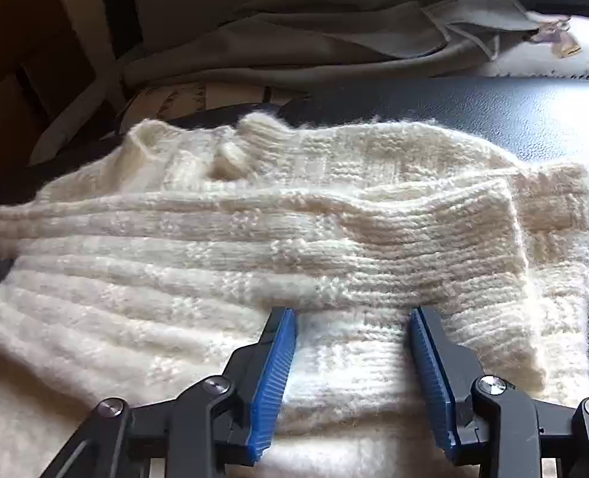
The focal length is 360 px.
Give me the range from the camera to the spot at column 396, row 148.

6.6in

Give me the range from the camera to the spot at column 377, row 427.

4.0in

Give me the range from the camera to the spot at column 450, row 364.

3.2in

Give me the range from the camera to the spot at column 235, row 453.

2.6in

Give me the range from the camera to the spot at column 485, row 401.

2.6in

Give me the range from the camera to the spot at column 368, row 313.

4.9in

